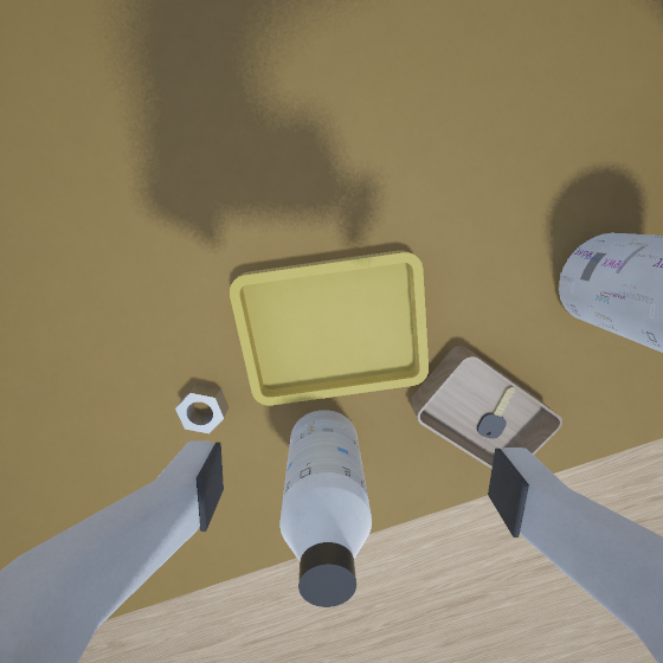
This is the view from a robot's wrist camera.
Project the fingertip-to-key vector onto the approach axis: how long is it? Approximately 175 mm
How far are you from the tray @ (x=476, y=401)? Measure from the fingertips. Approximately 219 mm
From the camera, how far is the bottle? Approximately 209 mm
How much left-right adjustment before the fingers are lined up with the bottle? Left by 11 mm
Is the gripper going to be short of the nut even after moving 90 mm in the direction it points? Yes
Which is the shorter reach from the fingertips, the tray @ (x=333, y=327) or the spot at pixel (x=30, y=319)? The tray @ (x=333, y=327)
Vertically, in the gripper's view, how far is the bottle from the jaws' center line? Down by 81 mm
